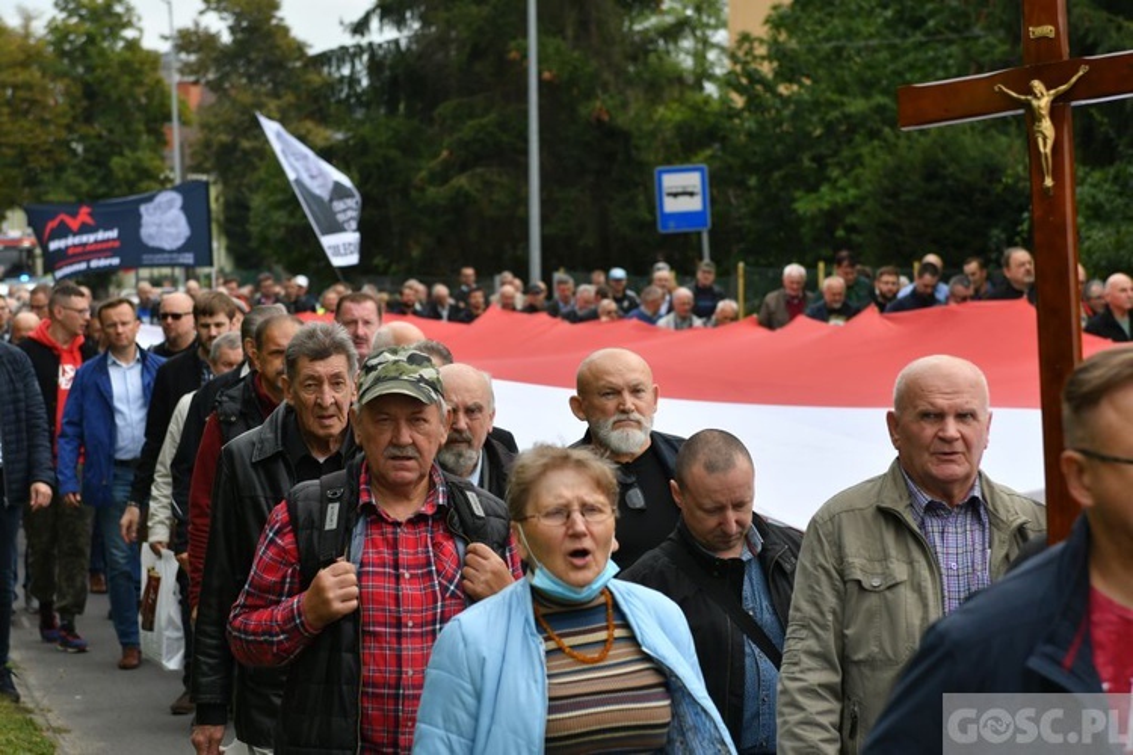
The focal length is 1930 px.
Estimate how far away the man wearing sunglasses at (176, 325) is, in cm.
1089.8
